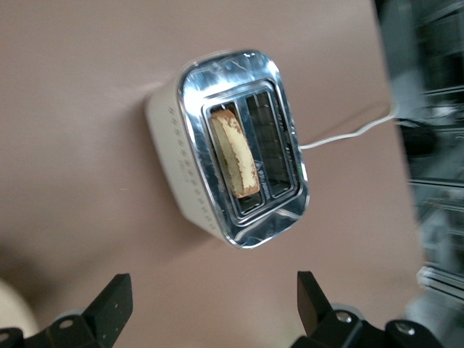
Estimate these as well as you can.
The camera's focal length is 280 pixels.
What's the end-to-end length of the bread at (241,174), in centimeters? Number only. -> 10.8
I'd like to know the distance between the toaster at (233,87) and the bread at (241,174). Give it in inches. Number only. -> 4.1
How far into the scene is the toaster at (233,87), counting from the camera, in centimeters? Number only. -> 33.7
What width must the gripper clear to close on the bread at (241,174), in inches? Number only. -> 1.3
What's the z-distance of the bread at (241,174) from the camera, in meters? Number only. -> 0.335
